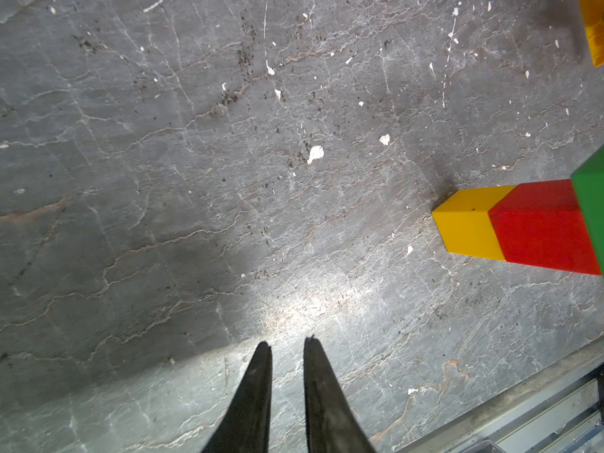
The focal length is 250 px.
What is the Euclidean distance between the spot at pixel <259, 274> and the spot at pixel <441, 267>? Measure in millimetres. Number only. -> 133
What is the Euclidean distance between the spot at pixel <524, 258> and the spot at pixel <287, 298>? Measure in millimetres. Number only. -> 132
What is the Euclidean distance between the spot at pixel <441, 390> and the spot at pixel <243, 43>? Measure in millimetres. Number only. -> 250
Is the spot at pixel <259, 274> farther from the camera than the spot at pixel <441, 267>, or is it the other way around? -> spot at pixel <441, 267>
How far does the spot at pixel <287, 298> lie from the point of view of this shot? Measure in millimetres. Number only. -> 148
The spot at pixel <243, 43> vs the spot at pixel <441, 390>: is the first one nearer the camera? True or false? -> True.
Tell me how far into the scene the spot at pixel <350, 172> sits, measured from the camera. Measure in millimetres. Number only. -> 161
